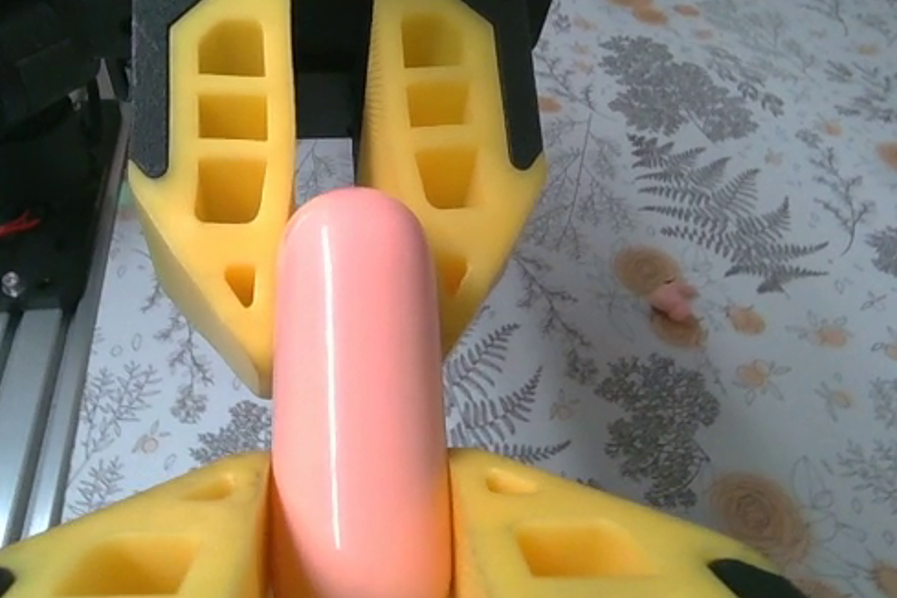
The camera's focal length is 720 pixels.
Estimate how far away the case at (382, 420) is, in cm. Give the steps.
Physical size ≈ 2.0 cm
Edges: (274, 420), (444, 420)
Size in pixels = 444 − 274 = 170 px
Depth = focal length × physical size / size in pixels = 720 × 2.0 / 170 = 8.5 cm
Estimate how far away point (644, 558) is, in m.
0.066
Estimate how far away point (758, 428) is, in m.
0.347
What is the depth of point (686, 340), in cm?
38.6
